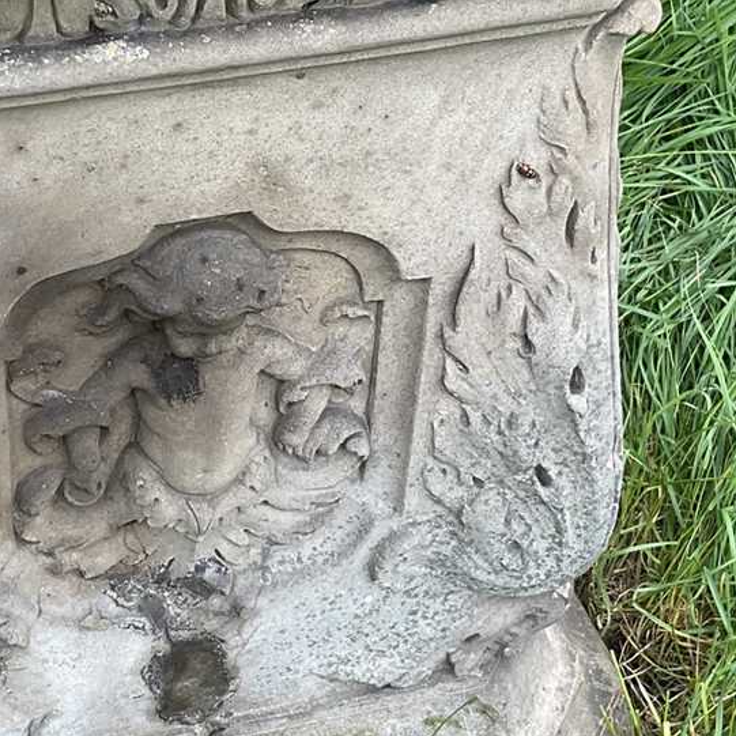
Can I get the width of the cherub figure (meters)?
About 0.21 m
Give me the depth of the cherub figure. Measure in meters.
About 1.51 m
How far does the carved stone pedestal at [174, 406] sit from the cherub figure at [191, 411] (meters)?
About 0.01 m
